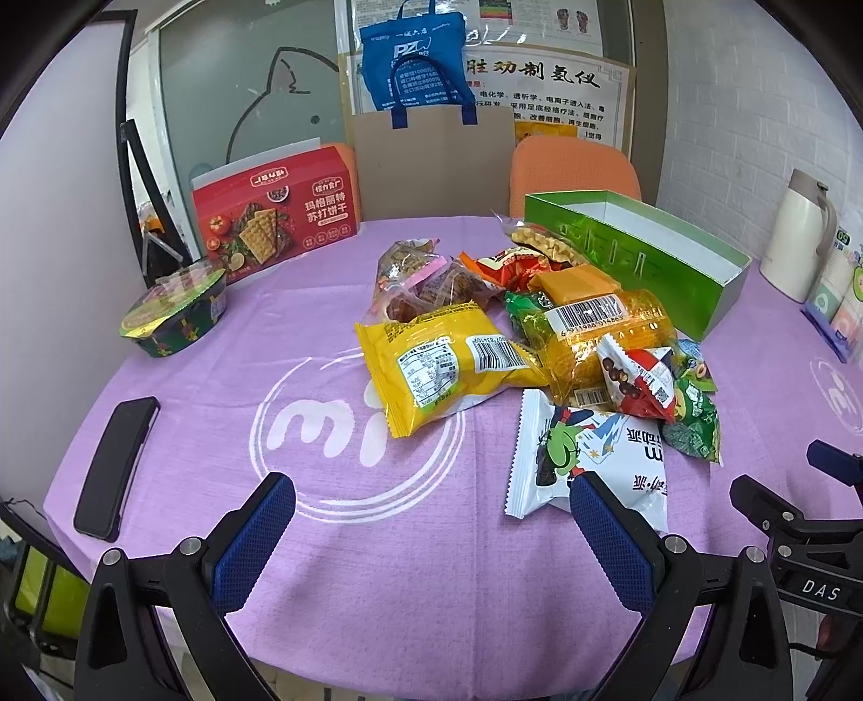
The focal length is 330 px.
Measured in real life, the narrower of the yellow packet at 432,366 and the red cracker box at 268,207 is the yellow packet.
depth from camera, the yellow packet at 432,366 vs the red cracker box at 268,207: closer
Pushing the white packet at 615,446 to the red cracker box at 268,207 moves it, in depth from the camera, farther
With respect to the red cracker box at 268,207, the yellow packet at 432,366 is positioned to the right in the frame.
